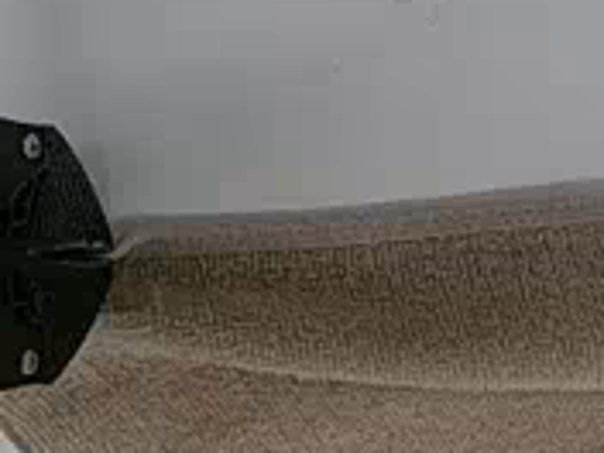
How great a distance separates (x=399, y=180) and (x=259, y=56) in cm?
6.3

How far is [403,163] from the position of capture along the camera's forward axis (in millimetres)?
256

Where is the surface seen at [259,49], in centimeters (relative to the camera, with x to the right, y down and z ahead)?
(-1.4, -5.8, 24.8)

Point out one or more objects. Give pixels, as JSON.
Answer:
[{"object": "towel", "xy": [574, 286]}]

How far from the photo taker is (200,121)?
255mm

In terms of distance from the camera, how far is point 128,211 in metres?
0.26

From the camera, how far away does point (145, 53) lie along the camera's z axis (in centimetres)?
24.9

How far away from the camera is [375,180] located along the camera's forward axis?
25.8cm

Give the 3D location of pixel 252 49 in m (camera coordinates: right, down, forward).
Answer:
(-0.016, -0.058, 0.248)

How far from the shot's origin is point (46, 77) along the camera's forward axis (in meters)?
0.25

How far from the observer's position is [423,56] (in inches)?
9.75

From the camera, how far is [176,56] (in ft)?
0.82
